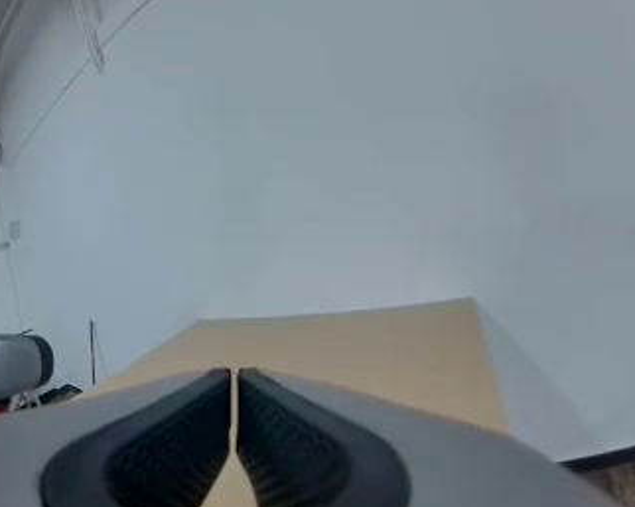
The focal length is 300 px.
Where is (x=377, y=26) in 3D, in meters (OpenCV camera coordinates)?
(0.195, -0.595, 0.698)

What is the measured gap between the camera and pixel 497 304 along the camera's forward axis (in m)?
0.811

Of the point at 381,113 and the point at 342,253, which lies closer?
the point at 381,113

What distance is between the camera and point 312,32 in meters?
0.744

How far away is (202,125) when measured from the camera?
914mm

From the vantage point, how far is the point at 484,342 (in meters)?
0.618

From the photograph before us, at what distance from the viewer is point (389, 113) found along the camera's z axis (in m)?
0.765

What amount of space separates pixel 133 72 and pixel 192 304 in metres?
1.015

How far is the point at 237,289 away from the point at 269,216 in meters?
0.303

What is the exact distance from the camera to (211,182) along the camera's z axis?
962 millimetres

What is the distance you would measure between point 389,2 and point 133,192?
1.154 m

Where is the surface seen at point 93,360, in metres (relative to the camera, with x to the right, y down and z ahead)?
(-1.416, 0.749, 1.546)

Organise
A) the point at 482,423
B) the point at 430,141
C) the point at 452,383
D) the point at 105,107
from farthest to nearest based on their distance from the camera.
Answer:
the point at 105,107 → the point at 430,141 → the point at 452,383 → the point at 482,423

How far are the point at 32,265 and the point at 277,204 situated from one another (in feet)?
6.868

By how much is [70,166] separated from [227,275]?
3.650 feet

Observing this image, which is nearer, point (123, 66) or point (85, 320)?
point (123, 66)

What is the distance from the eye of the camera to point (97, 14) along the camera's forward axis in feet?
2.965

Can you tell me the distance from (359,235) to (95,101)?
130.5 cm

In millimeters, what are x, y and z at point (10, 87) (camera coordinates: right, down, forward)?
(-2123, -1209, 1205)

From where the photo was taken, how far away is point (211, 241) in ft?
3.363

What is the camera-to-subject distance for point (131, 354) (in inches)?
54.18

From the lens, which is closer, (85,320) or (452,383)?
(452,383)

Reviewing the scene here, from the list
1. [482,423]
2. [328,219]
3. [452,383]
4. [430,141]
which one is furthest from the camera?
[328,219]
